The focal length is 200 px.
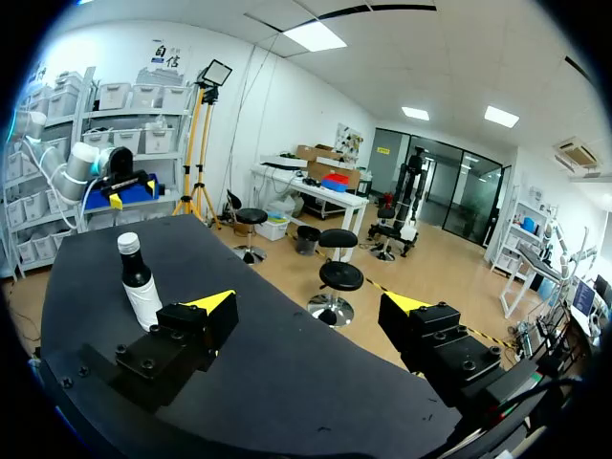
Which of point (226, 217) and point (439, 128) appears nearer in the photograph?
point (226, 217)

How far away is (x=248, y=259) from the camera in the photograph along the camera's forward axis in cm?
195.7

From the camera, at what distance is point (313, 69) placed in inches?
105.64

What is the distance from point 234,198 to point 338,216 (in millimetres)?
2605

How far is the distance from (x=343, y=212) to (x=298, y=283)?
2.54 meters

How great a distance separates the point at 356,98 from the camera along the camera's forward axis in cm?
379.9

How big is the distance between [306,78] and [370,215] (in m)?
3.13

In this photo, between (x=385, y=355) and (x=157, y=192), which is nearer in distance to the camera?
(x=385, y=355)

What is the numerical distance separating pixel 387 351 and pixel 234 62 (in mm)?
3462

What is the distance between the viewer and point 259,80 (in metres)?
2.25

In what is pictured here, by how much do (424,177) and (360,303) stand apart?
8.025 ft

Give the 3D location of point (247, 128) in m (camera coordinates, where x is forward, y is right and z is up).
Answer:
(2.472, -0.877, 1.357)

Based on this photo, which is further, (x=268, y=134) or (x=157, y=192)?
(x=268, y=134)

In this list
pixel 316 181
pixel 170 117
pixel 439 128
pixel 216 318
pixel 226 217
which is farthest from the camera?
pixel 439 128

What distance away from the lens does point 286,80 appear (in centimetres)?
257.7

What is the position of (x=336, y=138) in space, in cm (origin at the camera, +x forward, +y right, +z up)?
(415.6, 57.1, 195.7)

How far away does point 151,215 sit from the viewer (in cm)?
164.7

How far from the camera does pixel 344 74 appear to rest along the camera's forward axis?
2.66 m

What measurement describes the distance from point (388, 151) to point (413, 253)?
3520mm

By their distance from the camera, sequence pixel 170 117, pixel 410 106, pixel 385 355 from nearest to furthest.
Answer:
pixel 385 355 → pixel 170 117 → pixel 410 106

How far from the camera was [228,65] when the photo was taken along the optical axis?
5.861 feet

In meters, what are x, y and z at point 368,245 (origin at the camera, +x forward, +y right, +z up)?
(2.978, 0.886, -0.287)

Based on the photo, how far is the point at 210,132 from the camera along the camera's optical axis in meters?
2.08
